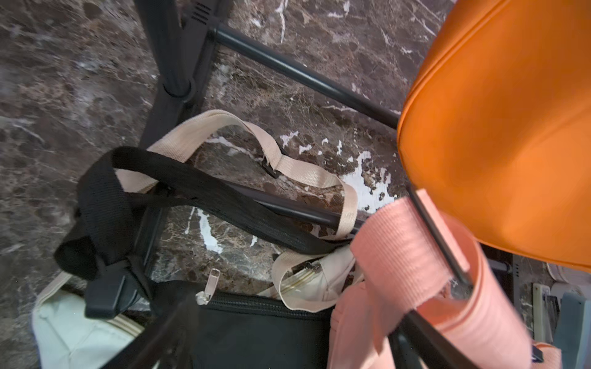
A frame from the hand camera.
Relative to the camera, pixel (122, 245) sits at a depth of 141 millimetres.
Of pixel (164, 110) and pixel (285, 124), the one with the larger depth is pixel (285, 124).
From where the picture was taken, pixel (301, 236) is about 230 millimetres away.
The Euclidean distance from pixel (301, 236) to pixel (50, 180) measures 239 millimetres.
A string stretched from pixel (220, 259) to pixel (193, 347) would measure 81 millimetres.
